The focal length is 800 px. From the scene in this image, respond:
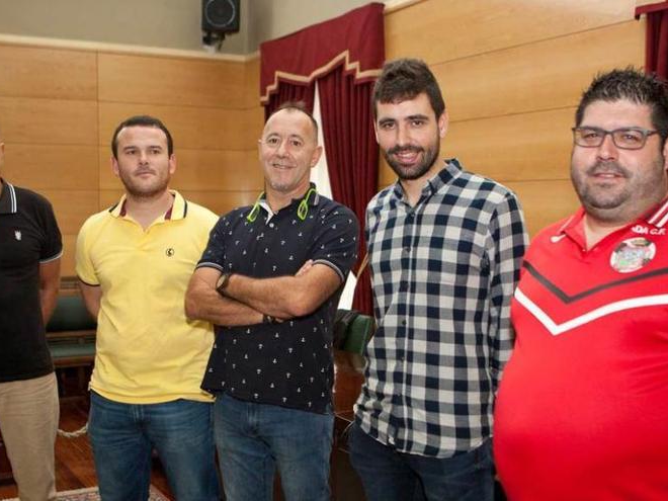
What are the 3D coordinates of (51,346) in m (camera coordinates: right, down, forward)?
(-2.12, 0.72, 6.04)

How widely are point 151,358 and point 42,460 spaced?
3.17 ft

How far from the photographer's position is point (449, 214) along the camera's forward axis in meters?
2.02

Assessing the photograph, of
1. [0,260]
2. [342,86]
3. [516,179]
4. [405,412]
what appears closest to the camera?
[405,412]

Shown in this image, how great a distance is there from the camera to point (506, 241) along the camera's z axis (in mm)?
1957

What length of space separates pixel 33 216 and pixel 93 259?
26.9 inches

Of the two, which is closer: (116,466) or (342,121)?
(116,466)

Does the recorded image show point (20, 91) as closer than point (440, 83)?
No

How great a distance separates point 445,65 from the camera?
194 inches

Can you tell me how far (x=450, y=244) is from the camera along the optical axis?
6.51 feet

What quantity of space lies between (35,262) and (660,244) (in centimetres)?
243

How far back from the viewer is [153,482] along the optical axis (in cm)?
451

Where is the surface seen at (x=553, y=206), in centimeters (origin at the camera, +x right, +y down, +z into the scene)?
(116, -23, 419)

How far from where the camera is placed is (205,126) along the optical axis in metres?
7.57

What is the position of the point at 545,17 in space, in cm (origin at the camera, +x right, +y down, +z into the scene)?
(112, -124, 422)

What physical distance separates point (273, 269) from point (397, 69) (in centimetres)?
68

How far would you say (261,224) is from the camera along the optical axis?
2.43 metres

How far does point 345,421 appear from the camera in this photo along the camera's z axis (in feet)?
10.9

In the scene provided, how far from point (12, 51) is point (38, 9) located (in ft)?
1.39

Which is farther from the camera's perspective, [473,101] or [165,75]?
[165,75]

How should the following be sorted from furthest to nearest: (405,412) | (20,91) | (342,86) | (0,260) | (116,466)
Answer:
(20,91) → (342,86) → (0,260) → (116,466) → (405,412)

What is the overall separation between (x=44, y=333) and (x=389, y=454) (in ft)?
5.70

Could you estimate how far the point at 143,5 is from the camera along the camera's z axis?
723 cm
